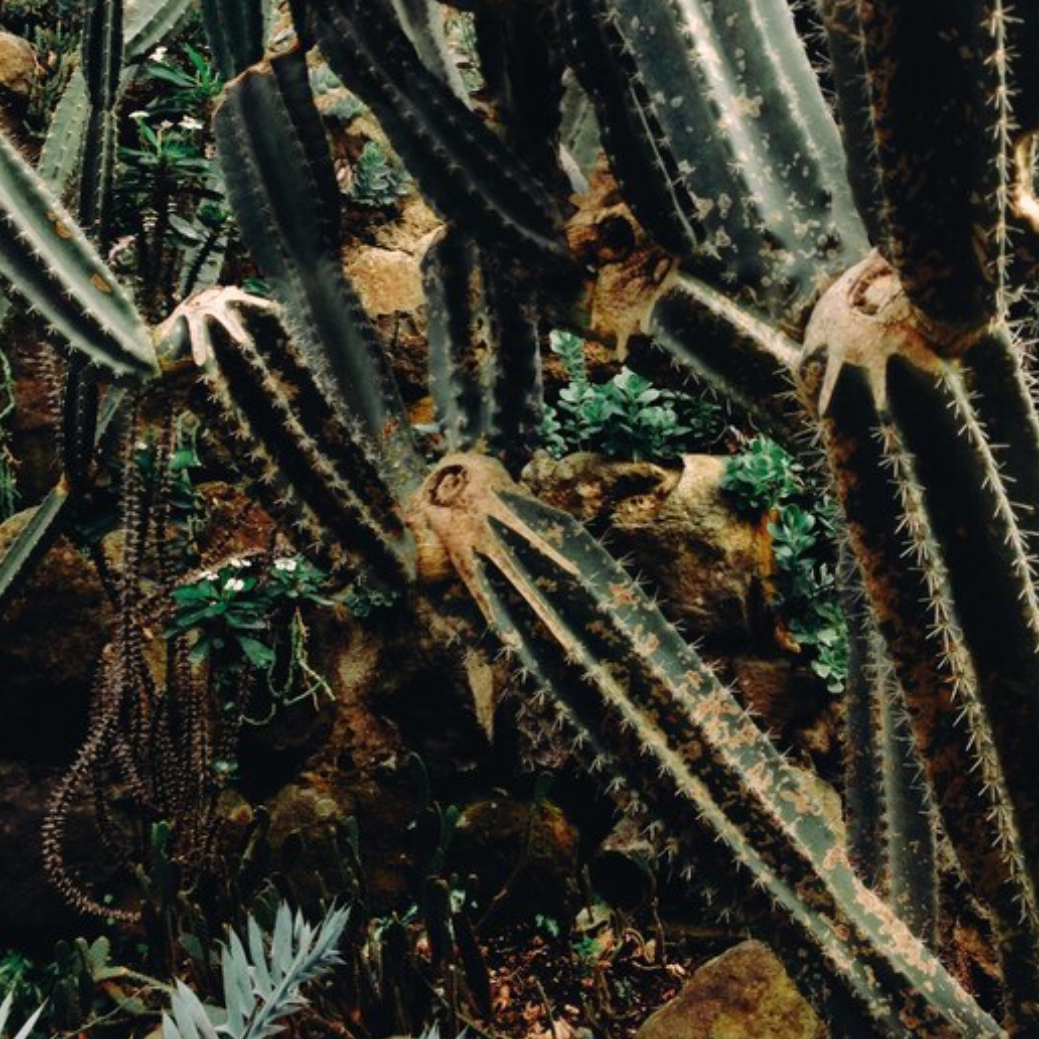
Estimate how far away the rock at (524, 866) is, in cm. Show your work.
Opposite edges: (453, 857), (580, 857)
Actual size ≈ 31.1 cm
Size in pixels = 580 − 453 = 127 px
Focal length ≈ 1190 px
Depth = focal length × actual size ÷ size in pixels = 1190 × 31.1 ÷ 127 = 291.4 cm
